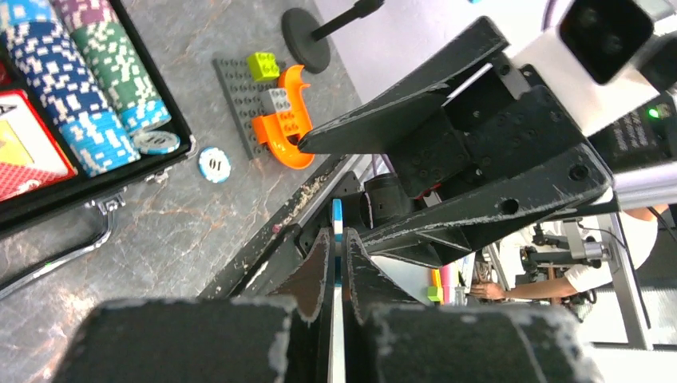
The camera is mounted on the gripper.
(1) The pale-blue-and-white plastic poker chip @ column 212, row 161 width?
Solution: about 3.4 cm
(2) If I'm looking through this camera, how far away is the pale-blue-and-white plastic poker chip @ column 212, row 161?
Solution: about 38.3 cm
